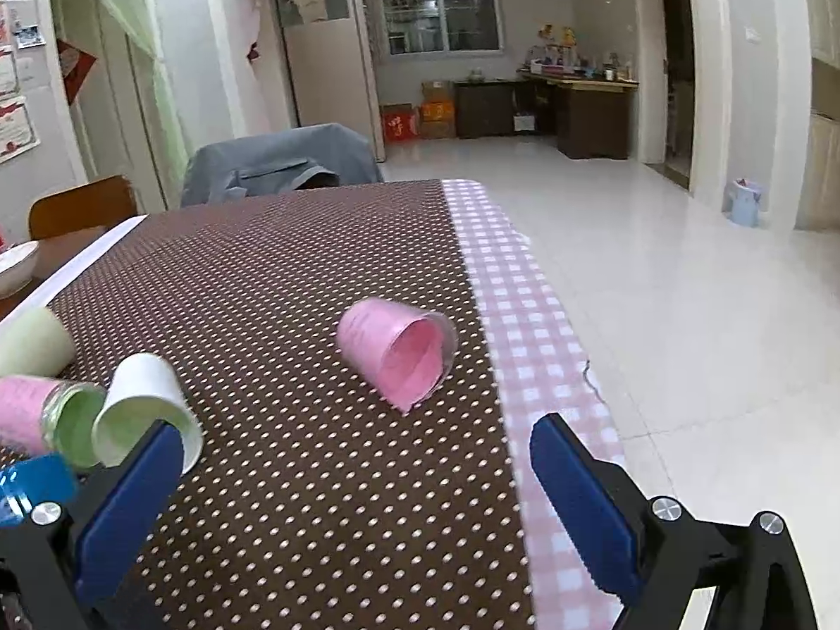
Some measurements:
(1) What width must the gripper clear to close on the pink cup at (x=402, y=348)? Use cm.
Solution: Roughly 8.5 centimetres.
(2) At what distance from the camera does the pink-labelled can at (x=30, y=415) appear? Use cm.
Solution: Roughly 25.0 centimetres.
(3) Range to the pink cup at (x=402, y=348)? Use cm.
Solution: Roughly 29.7 centimetres.
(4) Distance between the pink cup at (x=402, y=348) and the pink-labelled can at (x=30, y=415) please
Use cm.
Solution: Roughly 28.2 centimetres.
